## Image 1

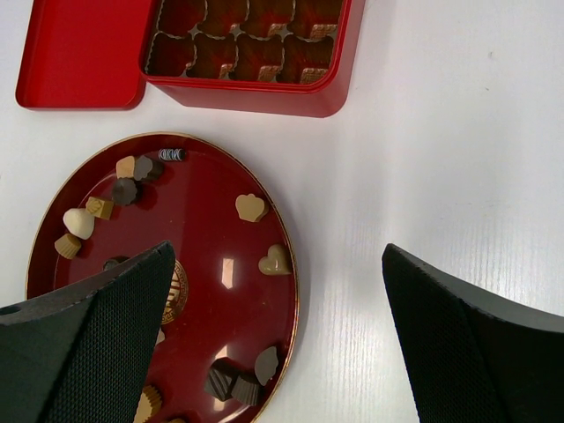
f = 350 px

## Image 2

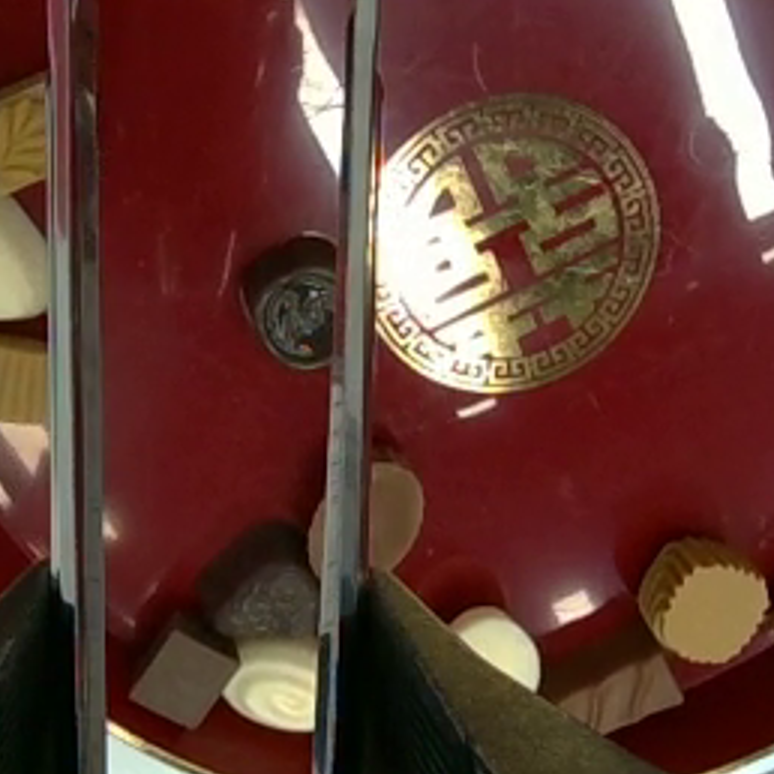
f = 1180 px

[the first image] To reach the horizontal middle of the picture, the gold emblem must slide right.
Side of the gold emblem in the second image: right.
